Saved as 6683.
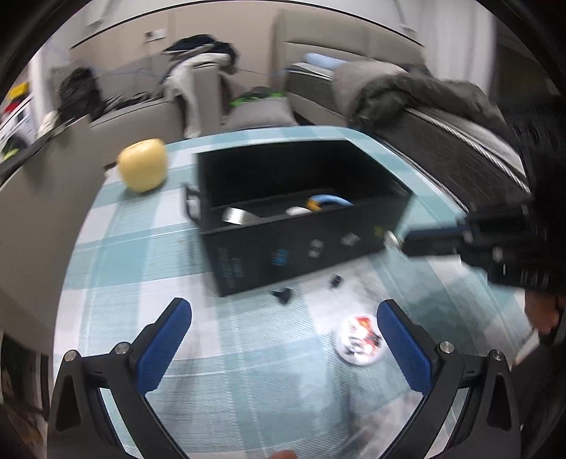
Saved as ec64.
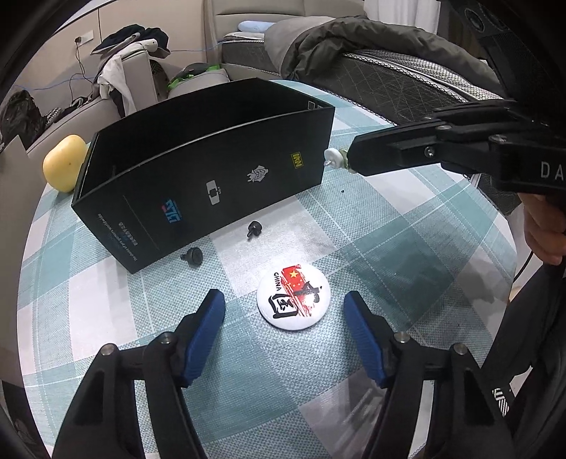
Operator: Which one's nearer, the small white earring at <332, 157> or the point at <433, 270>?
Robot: small white earring at <332, 157>
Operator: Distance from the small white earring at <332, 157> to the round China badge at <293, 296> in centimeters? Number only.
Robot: 7.8
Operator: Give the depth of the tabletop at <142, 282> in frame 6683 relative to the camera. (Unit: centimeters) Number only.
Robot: 16.9
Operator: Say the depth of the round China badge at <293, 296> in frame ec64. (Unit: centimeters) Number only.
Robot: 12.0
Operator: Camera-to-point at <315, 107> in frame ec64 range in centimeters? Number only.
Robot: 14.1
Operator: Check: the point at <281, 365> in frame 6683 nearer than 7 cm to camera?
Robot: no
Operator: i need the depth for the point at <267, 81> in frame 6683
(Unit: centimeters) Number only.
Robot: 151.2
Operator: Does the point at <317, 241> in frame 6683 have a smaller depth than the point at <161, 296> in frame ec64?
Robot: no
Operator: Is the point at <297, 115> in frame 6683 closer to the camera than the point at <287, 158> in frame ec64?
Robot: no
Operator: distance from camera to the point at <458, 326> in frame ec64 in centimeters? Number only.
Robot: 11.1
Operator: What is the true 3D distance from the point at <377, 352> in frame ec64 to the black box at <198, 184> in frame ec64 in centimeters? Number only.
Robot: 12.3
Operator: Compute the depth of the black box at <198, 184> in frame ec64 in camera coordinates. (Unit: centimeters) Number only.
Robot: 11.6
